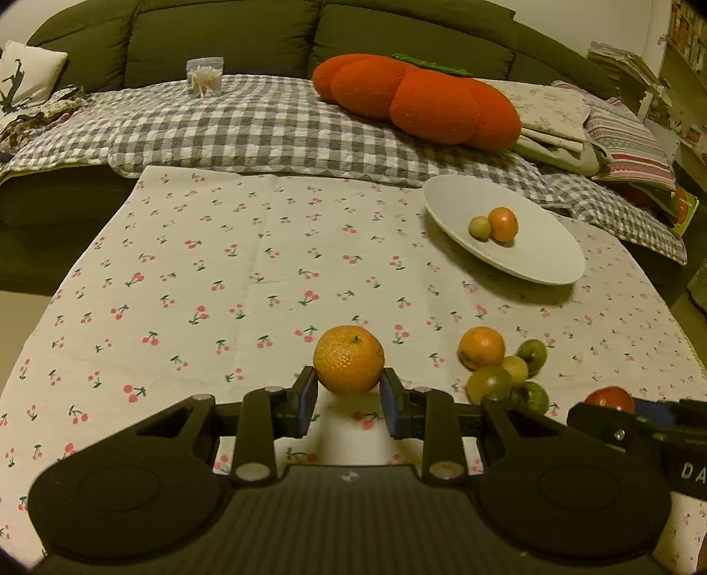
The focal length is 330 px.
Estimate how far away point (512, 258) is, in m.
0.343
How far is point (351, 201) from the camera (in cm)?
37.5
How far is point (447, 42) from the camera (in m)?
0.694
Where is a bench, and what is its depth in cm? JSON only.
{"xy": [177, 266], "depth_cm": 25.7}
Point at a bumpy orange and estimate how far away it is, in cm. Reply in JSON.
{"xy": [349, 358], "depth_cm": 14.3}
